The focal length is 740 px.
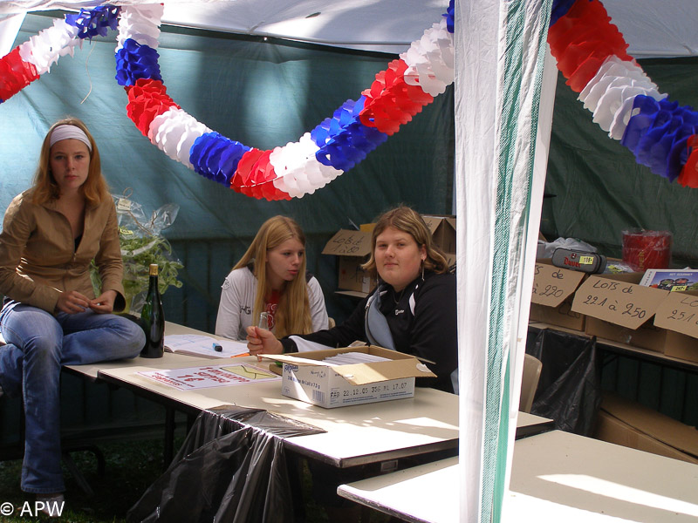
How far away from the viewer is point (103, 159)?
409 centimetres

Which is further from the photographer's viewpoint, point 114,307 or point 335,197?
point 335,197

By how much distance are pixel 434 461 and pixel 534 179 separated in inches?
32.4

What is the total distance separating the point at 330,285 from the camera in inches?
199

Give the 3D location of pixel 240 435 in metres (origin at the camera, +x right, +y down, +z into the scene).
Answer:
(-0.27, 0.43, 1.84)

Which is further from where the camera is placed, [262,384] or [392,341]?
[392,341]

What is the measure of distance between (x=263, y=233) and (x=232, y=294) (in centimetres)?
32

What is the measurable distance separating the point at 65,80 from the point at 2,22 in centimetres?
43

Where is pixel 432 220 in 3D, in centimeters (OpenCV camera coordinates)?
(52, -25, 466)

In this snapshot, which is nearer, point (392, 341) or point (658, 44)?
point (392, 341)

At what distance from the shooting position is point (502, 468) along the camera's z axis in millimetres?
1329

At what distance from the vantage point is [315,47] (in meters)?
4.79

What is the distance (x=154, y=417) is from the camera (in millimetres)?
4402

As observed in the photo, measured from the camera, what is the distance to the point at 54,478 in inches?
110

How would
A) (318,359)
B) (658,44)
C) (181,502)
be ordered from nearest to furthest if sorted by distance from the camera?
(181,502), (318,359), (658,44)

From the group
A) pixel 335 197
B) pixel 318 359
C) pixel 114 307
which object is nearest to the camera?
pixel 318 359

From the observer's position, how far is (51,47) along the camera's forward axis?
11.2 ft

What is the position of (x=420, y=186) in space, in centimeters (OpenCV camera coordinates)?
(51, -53, 527)

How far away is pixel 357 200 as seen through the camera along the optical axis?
5098 mm

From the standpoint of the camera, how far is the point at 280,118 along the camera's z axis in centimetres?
473

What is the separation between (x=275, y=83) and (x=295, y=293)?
180 centimetres

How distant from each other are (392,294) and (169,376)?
35.9 inches

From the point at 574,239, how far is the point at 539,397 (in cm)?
114
